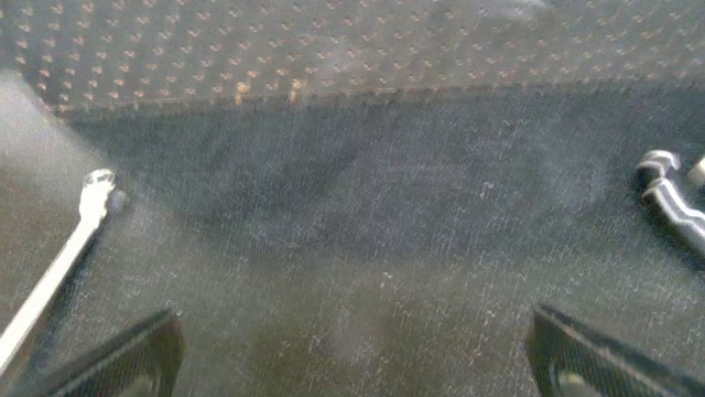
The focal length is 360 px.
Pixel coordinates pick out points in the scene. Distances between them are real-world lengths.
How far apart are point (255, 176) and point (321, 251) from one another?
9.4 centimetres

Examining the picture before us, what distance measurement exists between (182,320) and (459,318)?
0.559 feet

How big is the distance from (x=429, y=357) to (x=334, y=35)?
246 mm

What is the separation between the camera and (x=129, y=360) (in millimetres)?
79

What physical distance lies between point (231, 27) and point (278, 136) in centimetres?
9.5

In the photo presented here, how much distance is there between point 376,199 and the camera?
0.268 metres

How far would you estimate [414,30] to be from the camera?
283mm

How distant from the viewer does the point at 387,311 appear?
21.4cm

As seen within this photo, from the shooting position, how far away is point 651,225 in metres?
0.230

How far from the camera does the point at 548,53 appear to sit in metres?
0.292

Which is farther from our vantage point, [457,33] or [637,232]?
[457,33]

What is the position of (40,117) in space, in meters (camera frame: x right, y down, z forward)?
(-0.329, -0.089, 0.382)

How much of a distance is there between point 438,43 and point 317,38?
0.325 feet

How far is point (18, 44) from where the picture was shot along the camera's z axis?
12.15 inches

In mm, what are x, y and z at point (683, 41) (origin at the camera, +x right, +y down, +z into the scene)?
(265, -124, 279)

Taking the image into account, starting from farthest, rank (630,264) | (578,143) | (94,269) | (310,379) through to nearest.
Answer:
(578,143)
(94,269)
(630,264)
(310,379)

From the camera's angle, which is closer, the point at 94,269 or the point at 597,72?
the point at 94,269

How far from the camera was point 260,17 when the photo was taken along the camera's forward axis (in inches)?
11.09

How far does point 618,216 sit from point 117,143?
0.420 meters

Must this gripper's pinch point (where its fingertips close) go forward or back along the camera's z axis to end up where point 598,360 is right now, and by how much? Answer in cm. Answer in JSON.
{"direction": "back", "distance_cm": 2.8}

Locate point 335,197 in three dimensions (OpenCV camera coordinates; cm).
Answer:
(-0.7, -0.1, 27.3)

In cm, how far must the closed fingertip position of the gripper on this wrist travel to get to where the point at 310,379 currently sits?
11.8

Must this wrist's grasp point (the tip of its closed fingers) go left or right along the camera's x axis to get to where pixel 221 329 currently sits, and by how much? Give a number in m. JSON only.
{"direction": "left", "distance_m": 0.076}

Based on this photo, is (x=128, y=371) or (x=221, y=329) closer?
(x=128, y=371)

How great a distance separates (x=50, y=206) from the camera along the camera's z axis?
0.298 m

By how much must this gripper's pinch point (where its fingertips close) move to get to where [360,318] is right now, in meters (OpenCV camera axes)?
(0.009, 0.035, 0.117)

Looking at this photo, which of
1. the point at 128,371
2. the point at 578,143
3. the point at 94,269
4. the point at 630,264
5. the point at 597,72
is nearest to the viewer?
the point at 128,371
